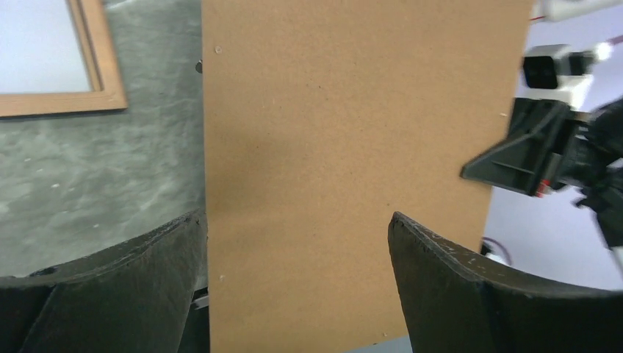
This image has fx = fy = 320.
Q1. Need the left-right offset of the board at [353, 110] wrt the fingertips.
A1. Right: 1.6 inches

Q2. How far from the camera would you say the board at [353, 110] is?
A2. About 10.4 inches

